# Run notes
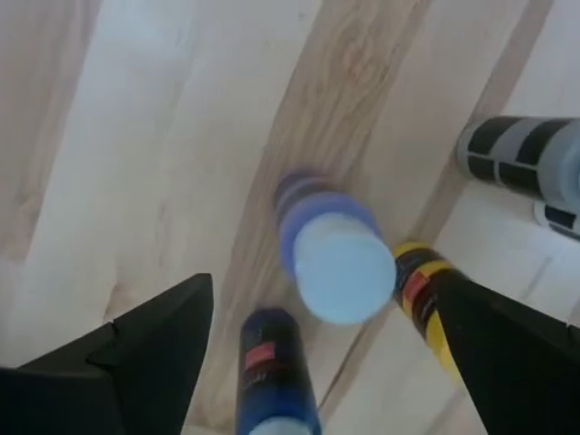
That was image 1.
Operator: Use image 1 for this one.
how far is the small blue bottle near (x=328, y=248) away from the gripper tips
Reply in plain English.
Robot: Close to 1.6 cm.
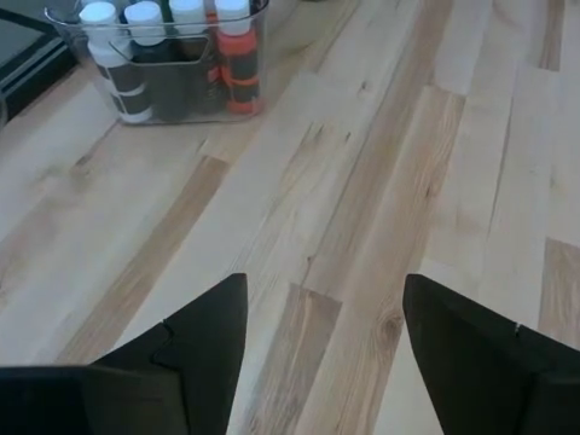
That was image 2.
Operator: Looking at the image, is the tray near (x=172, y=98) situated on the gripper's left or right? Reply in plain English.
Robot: Left, judging by the image.
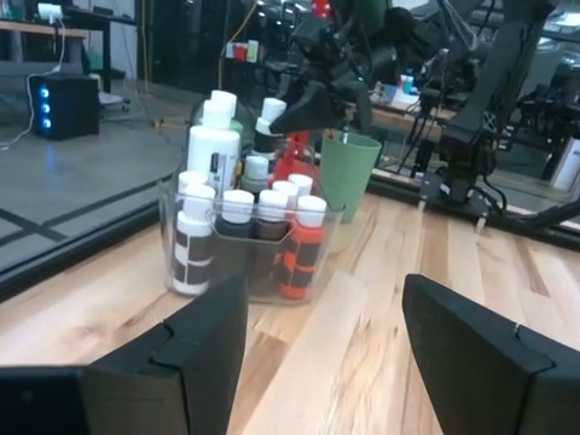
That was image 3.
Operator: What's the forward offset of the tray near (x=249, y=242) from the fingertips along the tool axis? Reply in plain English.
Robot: Still 22.2 cm.
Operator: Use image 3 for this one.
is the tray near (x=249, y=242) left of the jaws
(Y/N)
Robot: Y
